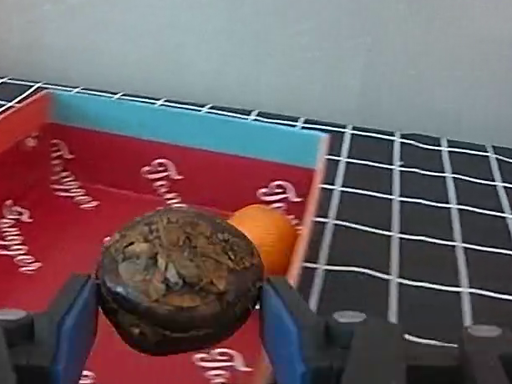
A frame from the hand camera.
Destination is the dark wrinkled fruit located at 178,275. Moving the box located at 11,210 there: closer to the camera or farther from the camera?
closer
The dark wrinkled fruit located at 178,275 doesn't move. Which way, right or left, does the box located at 11,210 need to travel in the image to reach it?
right
Would a 8 centimetres gap between the fingers be wide enough for the dark wrinkled fruit located at 178,275? (yes/no)
yes
